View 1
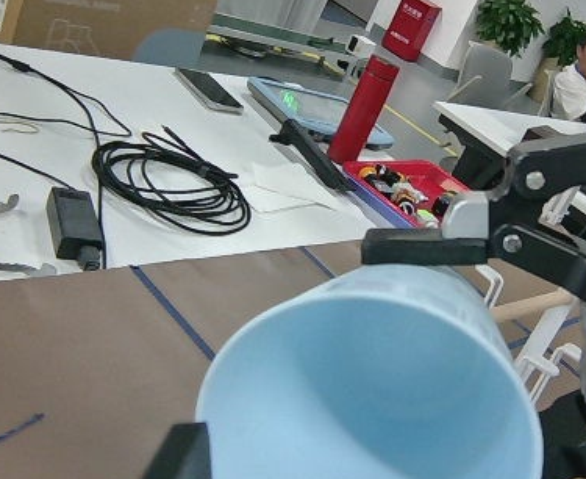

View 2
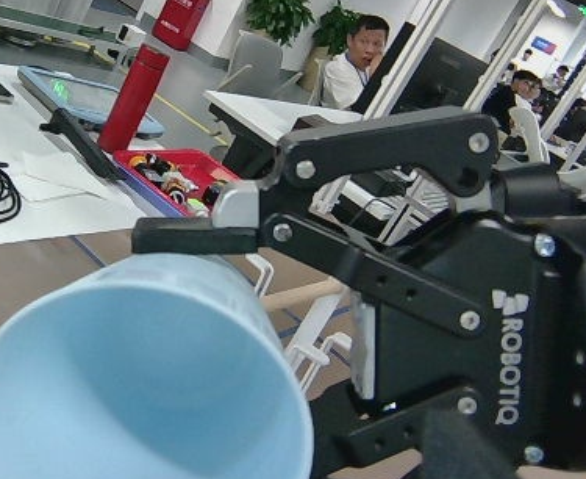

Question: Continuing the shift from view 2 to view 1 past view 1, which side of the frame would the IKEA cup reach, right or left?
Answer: Right

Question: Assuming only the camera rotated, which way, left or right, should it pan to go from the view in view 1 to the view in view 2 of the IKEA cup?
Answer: Right

